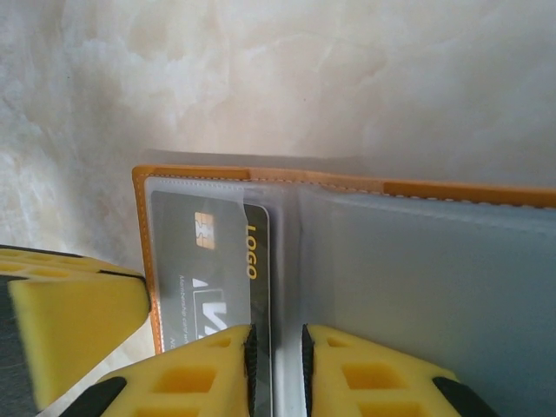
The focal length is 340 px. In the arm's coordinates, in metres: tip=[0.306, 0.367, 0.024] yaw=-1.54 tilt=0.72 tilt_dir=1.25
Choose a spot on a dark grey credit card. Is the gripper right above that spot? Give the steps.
Dark grey credit card: pixel (211, 256)
Where the gripper would land: (280, 341)
Error right in the picture ≈ -0.025 m
Error up in the picture ≈ 0.019 m
Picture right, in the arm's axes = (cos(yaw), sin(yaw)) = (cos(-1.54), sin(-1.54)) = (0.031, -1.000)
Picture up, in the arm's axes = (-sin(yaw), cos(yaw)) = (1.000, 0.031)
Move = error right * picture right + error up * picture up = -0.025 * (0.031, -1.000) + 0.019 * (1.000, 0.031) = (0.018, 0.026) m
Goal = tip + move = (0.306, 0.367) + (0.018, 0.026) = (0.324, 0.393) m
Distance to move = sqrt(0.018^2 + 0.026^2) = 0.032 m
Lined up (within 0.02 m)? 0.032 >= 0.02, so no
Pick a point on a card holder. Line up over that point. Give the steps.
Card holder: pixel (433, 271)
Where the gripper would land: (280, 341)
Error right in the picture ≈ 0.036 m
Error up in the picture ≈ 0.029 m
Picture right, in the arm's axes = (cos(yaw), sin(yaw)) = (cos(-1.54), sin(-1.54)) = (0.031, -1.000)
Picture up, in the arm's axes = (-sin(yaw), cos(yaw)) = (1.000, 0.031)
Move = error right * picture right + error up * picture up = 0.036 * (0.031, -1.000) + 0.029 * (1.000, 0.031) = (0.030, -0.035) m
Goal = tip + move = (0.306, 0.367) + (0.030, -0.035) = (0.336, 0.332) m
Distance to move = sqrt(0.030^2 + (-0.035)^2) = 0.046 m
Lined up before moving (within 0.02 m)? 0.046 >= 0.02, so no
